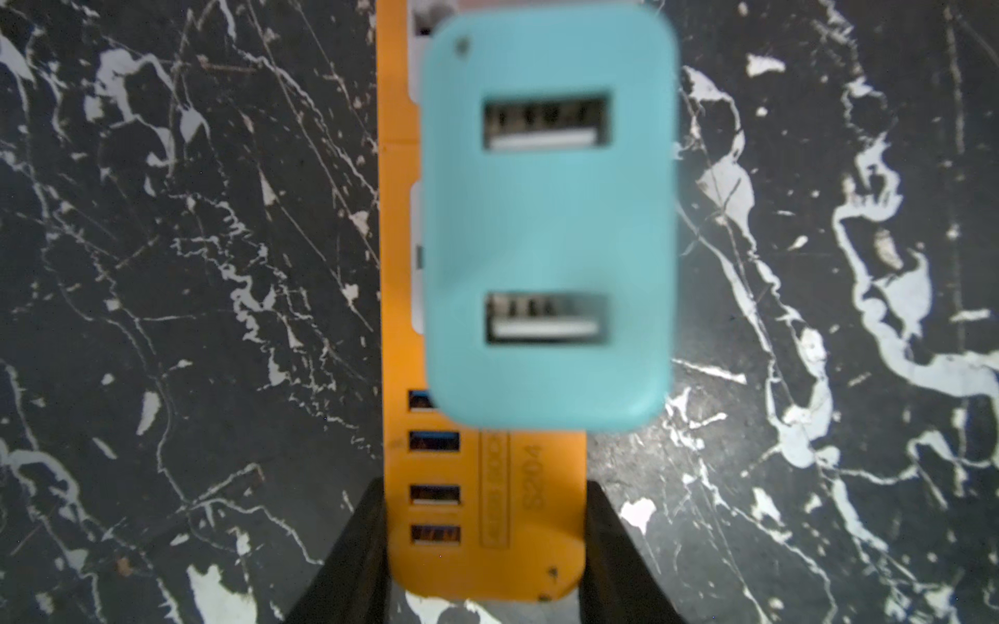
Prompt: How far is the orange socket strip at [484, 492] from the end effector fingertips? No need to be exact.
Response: about 2cm

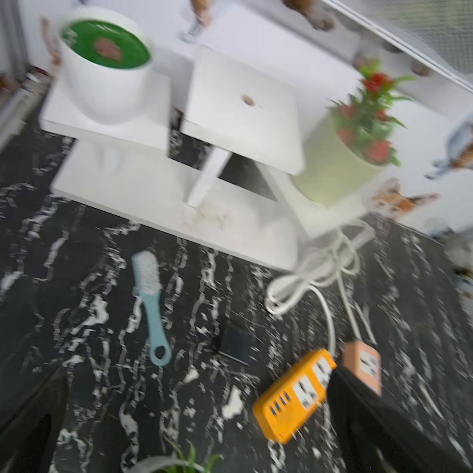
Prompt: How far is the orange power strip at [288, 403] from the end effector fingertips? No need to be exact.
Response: about 37cm

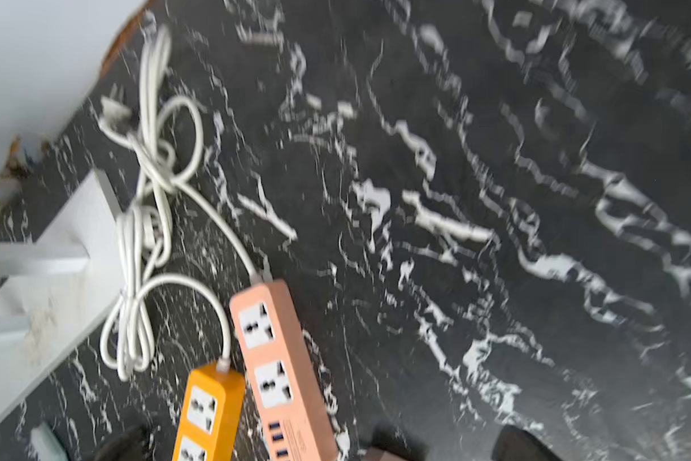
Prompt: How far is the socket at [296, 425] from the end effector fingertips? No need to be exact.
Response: about 25cm

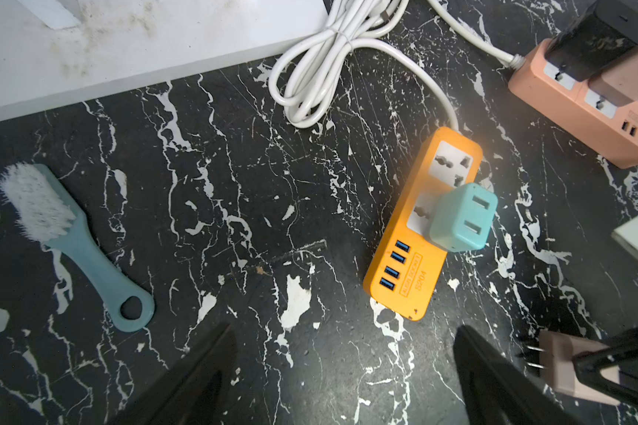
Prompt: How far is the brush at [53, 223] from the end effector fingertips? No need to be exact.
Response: about 25cm

